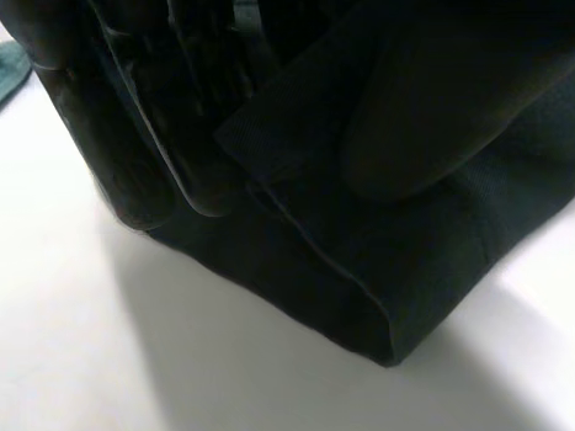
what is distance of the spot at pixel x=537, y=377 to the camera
111 mm
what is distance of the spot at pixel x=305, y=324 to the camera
135 mm
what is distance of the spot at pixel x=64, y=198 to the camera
220 mm
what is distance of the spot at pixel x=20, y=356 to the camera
156 mm
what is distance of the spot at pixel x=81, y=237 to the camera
195 mm
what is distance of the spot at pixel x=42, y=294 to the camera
176 mm
